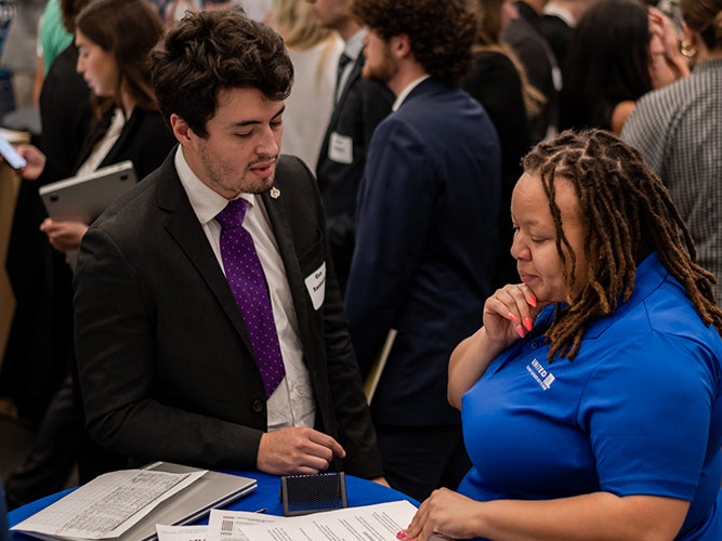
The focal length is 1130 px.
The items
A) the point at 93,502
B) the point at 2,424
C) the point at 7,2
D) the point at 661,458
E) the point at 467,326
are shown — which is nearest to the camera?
the point at 661,458

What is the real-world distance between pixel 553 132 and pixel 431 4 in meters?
2.51

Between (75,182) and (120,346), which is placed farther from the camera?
(75,182)

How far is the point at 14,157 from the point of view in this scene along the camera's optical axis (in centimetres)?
343

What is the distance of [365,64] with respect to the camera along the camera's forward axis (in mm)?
3592

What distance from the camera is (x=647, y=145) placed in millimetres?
3179

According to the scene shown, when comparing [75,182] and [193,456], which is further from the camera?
[75,182]

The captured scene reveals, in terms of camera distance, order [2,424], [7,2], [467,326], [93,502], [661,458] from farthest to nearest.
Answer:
[7,2]
[2,424]
[467,326]
[93,502]
[661,458]

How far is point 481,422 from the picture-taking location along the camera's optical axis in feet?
6.32

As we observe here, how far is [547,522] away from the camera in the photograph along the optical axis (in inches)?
69.5

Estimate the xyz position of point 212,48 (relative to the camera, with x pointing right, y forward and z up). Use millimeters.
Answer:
(-280, 2142, 420)

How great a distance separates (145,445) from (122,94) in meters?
1.55

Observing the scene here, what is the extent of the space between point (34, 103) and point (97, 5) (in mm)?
4426

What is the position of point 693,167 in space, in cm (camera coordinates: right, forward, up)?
(92, 309, 29)

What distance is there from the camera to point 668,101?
10.3 ft

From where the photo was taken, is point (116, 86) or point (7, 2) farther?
point (7, 2)

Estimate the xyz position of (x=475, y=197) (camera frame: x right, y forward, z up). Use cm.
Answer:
(32, 310, 20)

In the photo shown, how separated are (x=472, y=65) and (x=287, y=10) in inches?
53.9

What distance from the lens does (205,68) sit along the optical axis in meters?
2.14

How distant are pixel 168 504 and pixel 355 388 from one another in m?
0.64

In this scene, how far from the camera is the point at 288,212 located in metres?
2.46

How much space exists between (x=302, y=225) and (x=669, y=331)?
0.95m

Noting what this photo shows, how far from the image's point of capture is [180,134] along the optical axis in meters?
2.25
